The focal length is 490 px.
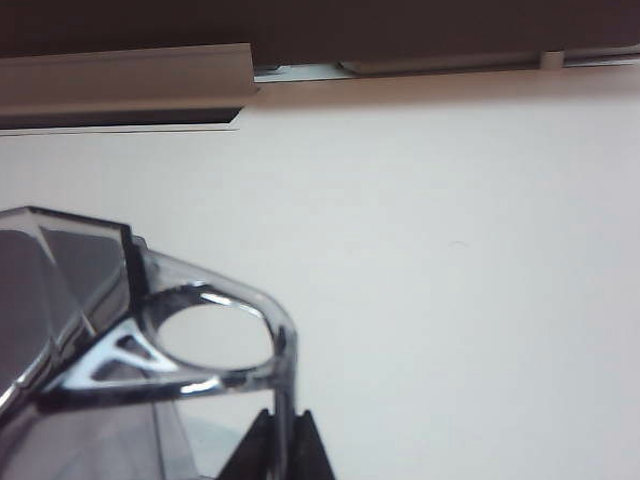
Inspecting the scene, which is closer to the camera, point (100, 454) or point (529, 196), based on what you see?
point (100, 454)

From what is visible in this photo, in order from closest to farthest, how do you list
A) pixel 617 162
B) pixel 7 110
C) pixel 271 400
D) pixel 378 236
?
pixel 271 400, pixel 378 236, pixel 617 162, pixel 7 110

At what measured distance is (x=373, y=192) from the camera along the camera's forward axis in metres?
0.333

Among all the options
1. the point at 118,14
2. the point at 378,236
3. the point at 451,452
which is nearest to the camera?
the point at 451,452

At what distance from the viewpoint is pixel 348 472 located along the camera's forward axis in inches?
6.57

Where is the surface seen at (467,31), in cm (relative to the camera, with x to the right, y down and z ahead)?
(15.4, -21.7, 51.0)

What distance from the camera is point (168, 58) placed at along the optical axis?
55.2cm

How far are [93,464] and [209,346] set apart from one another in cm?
6.5

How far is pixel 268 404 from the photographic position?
192mm

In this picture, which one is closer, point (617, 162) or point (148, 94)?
point (617, 162)

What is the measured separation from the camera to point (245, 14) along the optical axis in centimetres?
54.1

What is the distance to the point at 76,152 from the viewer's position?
45.4 centimetres

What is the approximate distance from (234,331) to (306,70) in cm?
45.1

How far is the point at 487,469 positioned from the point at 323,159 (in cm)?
27.2

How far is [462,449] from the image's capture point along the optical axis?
0.556ft

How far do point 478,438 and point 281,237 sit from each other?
16.4 cm

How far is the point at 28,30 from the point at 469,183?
1.858ft

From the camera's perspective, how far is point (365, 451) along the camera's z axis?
173 mm

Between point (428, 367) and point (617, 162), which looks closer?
point (428, 367)

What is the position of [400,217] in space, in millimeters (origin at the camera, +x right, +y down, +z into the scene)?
(50, -14, 302)

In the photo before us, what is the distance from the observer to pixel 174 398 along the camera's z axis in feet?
0.647

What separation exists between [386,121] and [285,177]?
13.2cm

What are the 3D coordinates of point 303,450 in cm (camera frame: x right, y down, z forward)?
(-0.3, 3.6, 8.4)
